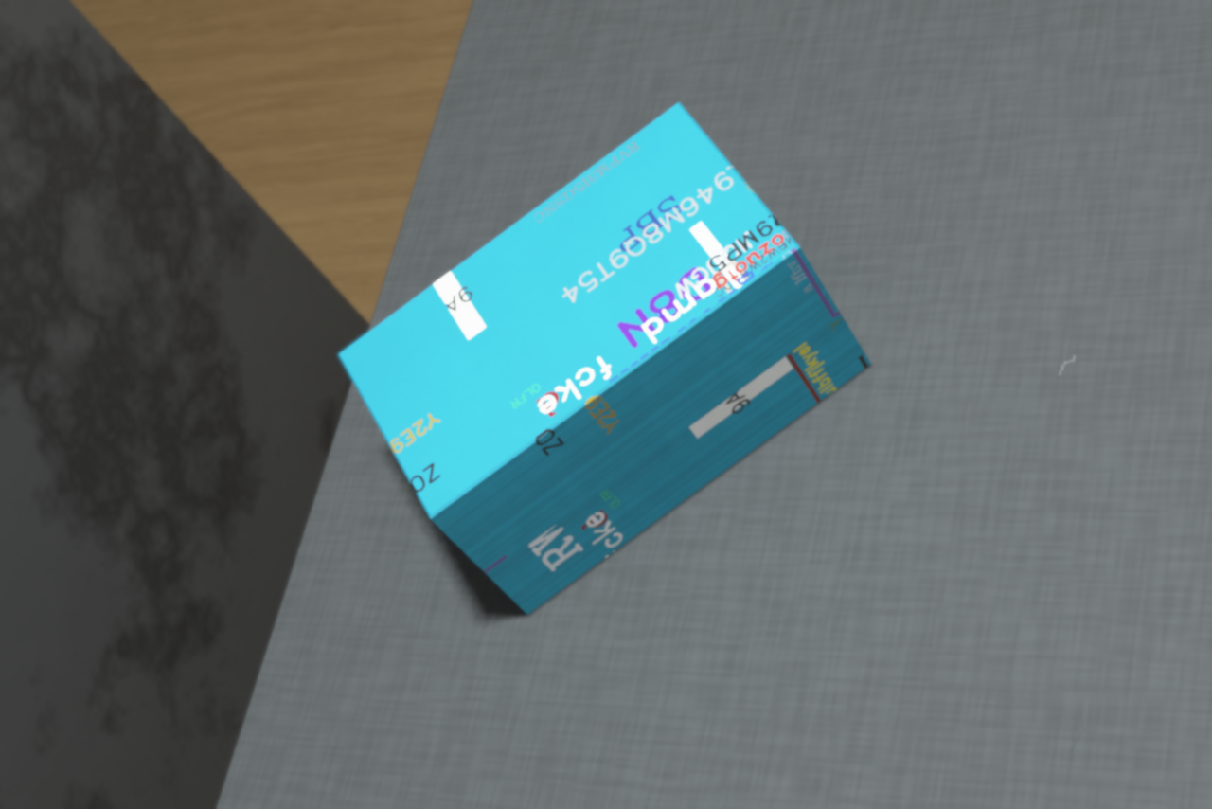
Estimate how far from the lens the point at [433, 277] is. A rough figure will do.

78 cm

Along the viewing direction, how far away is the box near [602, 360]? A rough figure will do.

63 cm

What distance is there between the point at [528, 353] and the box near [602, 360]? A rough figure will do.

3 cm

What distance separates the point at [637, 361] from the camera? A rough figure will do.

63 cm

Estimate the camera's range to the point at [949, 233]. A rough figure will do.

69 cm

